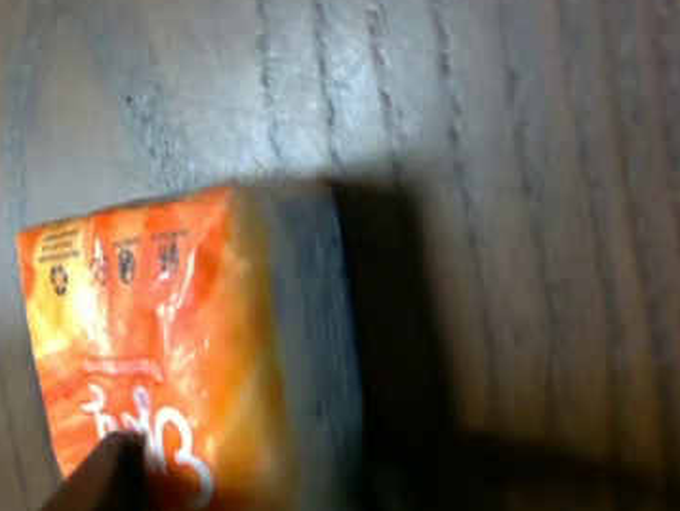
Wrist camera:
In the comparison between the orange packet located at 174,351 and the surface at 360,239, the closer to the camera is the orange packet located at 174,351.
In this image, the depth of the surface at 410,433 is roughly 9.6 cm.
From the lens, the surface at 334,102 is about 9.1 cm away.
